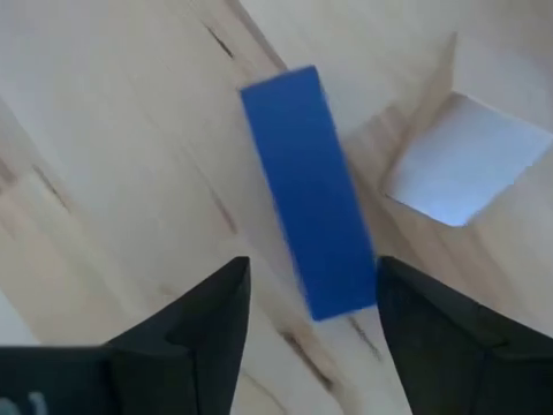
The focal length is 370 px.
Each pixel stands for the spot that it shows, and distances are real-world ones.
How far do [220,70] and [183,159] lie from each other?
32 mm

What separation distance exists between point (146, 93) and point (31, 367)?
0.110 m

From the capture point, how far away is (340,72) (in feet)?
0.399

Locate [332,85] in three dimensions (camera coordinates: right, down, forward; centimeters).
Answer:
(1.8, -4.0, 12.2)

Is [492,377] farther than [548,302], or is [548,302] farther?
[548,302]

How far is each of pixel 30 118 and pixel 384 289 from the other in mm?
133

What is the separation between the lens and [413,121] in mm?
120

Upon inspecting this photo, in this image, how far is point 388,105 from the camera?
121 mm

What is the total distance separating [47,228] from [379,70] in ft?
0.420

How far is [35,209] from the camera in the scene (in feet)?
0.439

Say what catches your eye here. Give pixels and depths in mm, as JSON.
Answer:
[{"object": "blue block", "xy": [308, 189], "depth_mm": 107}]

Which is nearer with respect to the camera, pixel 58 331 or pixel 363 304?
pixel 363 304

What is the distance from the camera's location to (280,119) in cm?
10.7

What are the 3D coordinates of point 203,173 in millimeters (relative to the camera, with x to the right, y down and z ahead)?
(-25, -12, 127)

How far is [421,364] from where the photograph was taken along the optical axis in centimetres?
7.7

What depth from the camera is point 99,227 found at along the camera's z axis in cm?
13.2

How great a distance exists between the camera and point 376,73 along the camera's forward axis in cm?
12.1

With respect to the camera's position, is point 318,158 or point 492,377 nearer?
point 492,377
